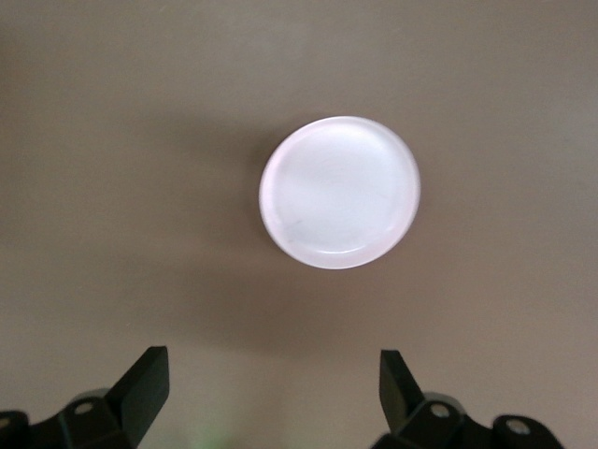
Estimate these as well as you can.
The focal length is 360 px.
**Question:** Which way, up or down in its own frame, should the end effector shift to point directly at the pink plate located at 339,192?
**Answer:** Shift up.

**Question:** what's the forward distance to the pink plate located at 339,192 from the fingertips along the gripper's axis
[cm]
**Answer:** Estimated 28.6 cm.

